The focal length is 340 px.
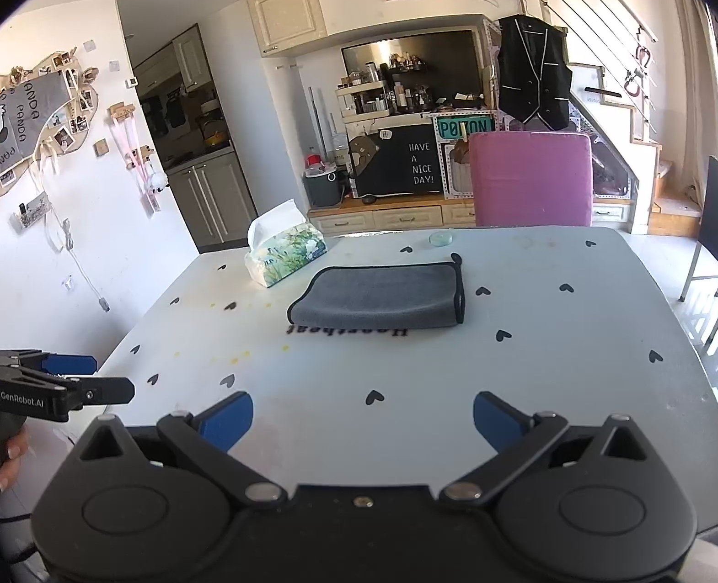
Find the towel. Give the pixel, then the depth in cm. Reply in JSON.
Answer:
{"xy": [381, 297], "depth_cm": 60.2}

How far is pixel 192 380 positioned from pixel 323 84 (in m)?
2.509

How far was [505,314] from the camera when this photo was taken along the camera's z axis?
1.678 feet

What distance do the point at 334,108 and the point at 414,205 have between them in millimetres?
1050

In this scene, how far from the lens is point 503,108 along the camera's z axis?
5.501 ft

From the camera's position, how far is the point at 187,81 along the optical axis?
1.999 m

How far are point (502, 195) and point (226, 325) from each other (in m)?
1.694

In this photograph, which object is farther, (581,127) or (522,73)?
(581,127)

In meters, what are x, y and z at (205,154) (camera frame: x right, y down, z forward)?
(-1.224, -1.106, 2.369)

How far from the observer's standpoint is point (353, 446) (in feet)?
1.261

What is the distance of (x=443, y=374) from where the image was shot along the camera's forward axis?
44.5 cm

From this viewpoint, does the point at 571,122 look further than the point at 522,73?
Yes

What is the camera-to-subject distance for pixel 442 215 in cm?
224.1

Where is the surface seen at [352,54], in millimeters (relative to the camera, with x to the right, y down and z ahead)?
(-54, -1755, 2069)

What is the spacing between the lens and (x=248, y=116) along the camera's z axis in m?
2.100

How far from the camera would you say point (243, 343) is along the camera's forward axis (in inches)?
23.52

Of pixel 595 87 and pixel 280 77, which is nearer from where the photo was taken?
pixel 595 87

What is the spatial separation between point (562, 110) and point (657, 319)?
1734 millimetres

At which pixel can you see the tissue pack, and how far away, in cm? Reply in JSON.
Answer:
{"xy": [285, 253], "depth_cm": 73.3}
